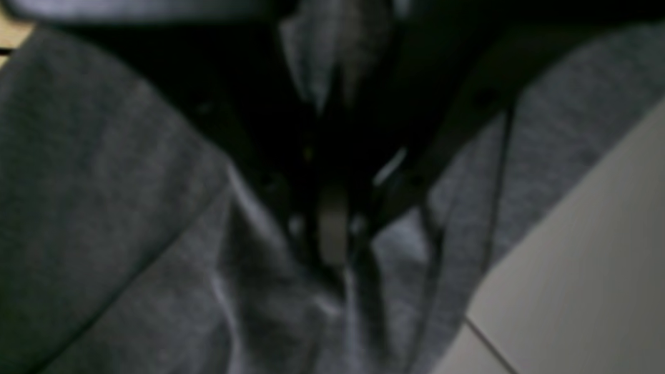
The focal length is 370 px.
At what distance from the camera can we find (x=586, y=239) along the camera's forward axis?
0.109 metres

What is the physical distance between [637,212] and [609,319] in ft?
0.103

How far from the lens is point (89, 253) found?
0.471 ft

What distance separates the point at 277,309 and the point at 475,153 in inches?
3.30

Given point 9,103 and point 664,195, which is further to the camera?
point 9,103

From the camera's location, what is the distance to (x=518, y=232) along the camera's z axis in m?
0.114

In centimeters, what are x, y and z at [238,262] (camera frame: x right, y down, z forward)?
(-3.3, 2.6, 12.7)

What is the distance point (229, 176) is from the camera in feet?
0.437

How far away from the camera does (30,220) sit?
148mm

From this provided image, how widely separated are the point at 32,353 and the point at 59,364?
1.4 cm

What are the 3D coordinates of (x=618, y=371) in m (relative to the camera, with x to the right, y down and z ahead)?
(0.080, 0.052, 0.106)

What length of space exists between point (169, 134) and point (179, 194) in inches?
0.89

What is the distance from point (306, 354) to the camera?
122 mm

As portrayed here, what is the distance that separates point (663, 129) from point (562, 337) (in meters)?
0.066

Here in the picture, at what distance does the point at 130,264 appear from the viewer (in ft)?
0.458

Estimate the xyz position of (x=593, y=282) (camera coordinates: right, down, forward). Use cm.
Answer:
(7.5, 2.8, 10.8)

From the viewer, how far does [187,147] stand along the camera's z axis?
5.38 inches

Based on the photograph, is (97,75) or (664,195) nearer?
(664,195)

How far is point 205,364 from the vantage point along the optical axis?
13.2 centimetres

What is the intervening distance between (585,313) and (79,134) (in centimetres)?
18.0
